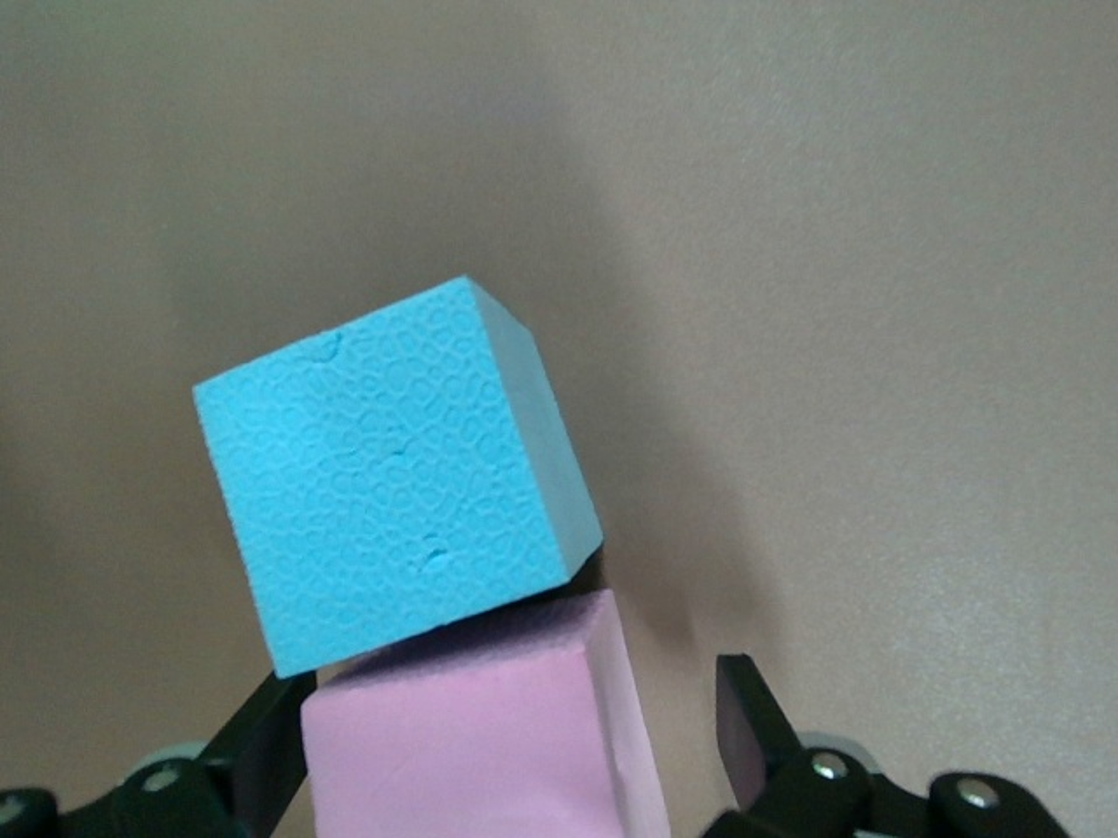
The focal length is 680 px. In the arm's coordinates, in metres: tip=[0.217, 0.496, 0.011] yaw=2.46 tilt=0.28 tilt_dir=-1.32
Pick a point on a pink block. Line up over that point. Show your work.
Pink block: at (469, 751)
Spot straight below the gripper: (518, 667)
Gap right in the image ≈ 0.003 m
Gap up in the image ≈ -0.002 m
Image right, in the arm's axes = (cos(yaw), sin(yaw)) = (cos(2.46), sin(2.46)) = (-0.777, 0.630)
Image up, in the arm's axes = (-sin(yaw), cos(yaw)) = (-0.630, -0.777)
Move = gap right × image right + gap up × image up = 0.003 × (-0.777, 0.630) + (-0.002) × (-0.630, -0.777) = (-0.001, 0.003) m
Goal = tip + move = (0.217, 0.496) + (-0.001, 0.003) = (0.216, 0.499) m
Length of the move = √((-0.001)² + 0.003²) = 0.003 m
Lined up already (within 0.02 m)? 0.003 < 0.02, so yes
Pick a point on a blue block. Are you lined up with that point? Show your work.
Blue block: at (393, 498)
Spot straight below the gripper: (518, 667)
Gap right in the image ≈ -0.011 m
Gap up in the image ≈ 0.044 m
Image right, in the arm's axes = (cos(yaw), sin(yaw)) = (cos(2.46), sin(2.46)) = (-0.777, 0.630)
Image up, in the arm's axes = (-sin(yaw), cos(yaw)) = (-0.630, -0.777)
Move = gap right × image right + gap up × image up = -0.011 × (-0.777, 0.630) + 0.044 × (-0.630, -0.777) = (-0.019, -0.041) m
Goal = tip + move = (0.217, 0.496) + (-0.019, -0.041) = (0.198, 0.455) m
Length of the move = √((-0.019)² + (-0.041)²) = 0.045 m
Lined up (within 0.02 m)? 0.045 ≥ 0.02, so no
